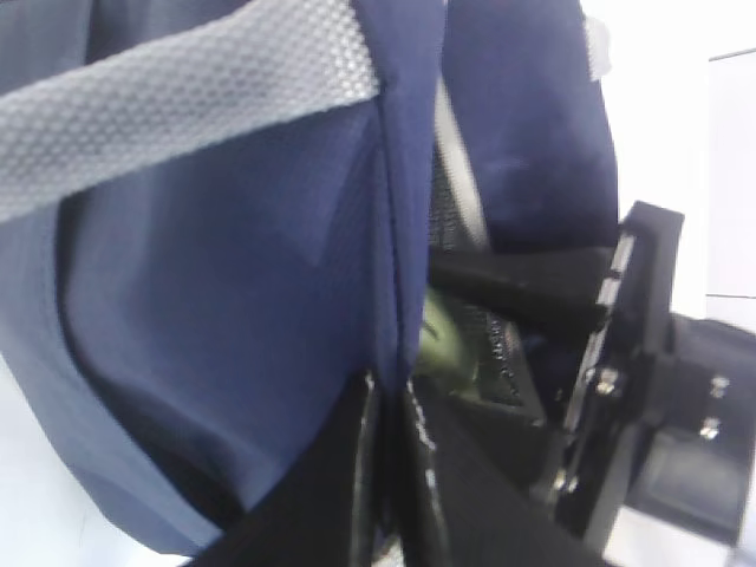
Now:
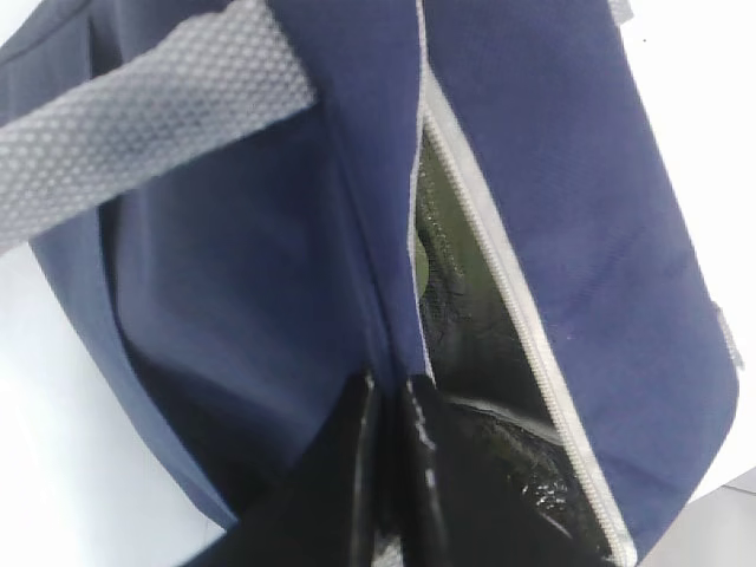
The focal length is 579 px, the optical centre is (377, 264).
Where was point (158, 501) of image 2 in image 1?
[39, 482]
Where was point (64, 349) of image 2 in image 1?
out of view
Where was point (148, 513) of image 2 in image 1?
[26, 494]
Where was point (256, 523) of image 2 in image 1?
on the gripper
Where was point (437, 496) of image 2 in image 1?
on the gripper
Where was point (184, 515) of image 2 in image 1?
[67, 499]
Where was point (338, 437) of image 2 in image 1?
on the gripper
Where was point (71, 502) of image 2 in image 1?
out of view
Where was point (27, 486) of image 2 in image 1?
out of view
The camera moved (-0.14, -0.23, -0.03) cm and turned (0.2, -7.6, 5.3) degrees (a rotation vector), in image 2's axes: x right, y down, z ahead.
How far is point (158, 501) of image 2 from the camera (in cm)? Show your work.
Match in image 1: (39, 482)
Lens distortion: small
Without the rotation = (39, 482) rotated by (-0.2, 7.6, -5.3) degrees = (154, 496)
Shift in y = 496 - 501 = -5 px, too small to triangulate
Depth by eye ~ 25.7 cm
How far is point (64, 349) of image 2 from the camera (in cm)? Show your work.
Match in image 1: out of view, so can't triangulate
Depth by eye ~ 23.8 cm
